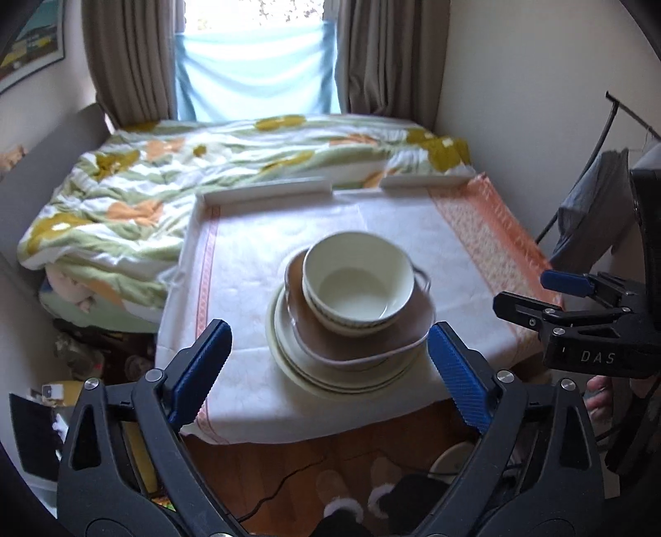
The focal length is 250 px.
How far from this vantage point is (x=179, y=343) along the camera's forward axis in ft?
0.90

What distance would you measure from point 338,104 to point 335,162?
95.2 centimetres

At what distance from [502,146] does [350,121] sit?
74.9cm

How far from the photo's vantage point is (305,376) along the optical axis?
233mm

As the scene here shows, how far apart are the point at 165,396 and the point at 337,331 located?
0.594 ft

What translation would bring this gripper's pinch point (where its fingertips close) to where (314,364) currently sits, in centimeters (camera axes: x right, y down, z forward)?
(-1.6, 7.5, 10.5)

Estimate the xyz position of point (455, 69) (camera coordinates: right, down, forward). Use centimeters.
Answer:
(69.3, -101.7, 100.8)

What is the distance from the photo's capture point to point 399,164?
88.2 cm

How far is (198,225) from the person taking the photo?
407 millimetres

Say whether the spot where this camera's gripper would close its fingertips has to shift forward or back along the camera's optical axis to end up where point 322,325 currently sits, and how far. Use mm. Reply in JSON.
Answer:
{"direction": "forward", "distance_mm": 103}

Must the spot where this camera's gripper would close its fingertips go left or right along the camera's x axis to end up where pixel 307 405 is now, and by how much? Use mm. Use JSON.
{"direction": "left", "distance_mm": 25}

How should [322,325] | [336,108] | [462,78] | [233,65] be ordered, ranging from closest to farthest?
[322,325] → [462,78] → [233,65] → [336,108]

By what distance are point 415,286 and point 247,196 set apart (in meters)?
0.35

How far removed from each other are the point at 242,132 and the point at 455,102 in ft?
3.75

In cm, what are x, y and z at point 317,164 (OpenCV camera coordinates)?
(-4.0, -28.4, 78.3)

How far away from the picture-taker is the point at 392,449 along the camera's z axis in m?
0.71

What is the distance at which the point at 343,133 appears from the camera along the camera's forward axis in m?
1.07

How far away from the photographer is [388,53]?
40.92 inches

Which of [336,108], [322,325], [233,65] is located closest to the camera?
[322,325]

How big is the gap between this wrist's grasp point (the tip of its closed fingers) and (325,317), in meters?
0.10

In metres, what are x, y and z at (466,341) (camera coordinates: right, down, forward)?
(0.190, 0.123, 0.304)

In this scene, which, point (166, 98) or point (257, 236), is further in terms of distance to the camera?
point (166, 98)

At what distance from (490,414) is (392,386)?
19.9 centimetres

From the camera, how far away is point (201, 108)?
1.27m

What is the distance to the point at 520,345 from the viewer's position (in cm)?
29.3

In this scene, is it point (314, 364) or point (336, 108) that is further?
point (336, 108)

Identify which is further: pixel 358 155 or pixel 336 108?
pixel 336 108
